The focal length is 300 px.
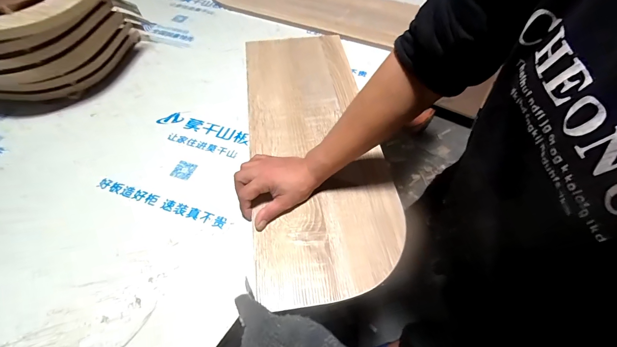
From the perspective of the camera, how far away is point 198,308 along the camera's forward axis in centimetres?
38.1

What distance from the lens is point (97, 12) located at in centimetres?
56.5

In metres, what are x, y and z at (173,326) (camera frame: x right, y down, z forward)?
(-0.166, 0.188, 0.368)

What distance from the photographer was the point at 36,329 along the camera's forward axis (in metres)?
0.36

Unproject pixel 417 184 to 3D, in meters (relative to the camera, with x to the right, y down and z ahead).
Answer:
(0.527, 0.053, 1.452)

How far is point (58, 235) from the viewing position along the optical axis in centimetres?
43.9

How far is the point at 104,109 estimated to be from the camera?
579mm

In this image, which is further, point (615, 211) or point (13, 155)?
point (13, 155)

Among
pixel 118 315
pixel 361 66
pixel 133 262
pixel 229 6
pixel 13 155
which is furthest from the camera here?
pixel 229 6

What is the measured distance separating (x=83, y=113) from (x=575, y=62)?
0.72 metres

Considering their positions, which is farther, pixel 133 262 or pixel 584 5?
pixel 133 262

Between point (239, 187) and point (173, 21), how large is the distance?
60.7 centimetres

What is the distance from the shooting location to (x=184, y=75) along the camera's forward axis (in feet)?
2.15

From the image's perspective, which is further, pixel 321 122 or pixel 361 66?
pixel 361 66

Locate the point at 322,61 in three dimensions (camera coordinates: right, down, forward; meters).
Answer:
(0.033, -0.252, 0.676)

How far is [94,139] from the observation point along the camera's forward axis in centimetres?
54.3

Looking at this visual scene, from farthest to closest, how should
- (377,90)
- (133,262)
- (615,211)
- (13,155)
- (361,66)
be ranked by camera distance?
1. (361,66)
2. (13,155)
3. (133,262)
4. (377,90)
5. (615,211)

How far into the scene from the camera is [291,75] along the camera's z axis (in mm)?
642

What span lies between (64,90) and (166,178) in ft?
1.00

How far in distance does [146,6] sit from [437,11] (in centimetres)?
81.7

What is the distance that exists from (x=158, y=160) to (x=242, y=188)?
0.625 ft

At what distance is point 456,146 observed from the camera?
5.086 feet

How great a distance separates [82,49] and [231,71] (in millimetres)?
274
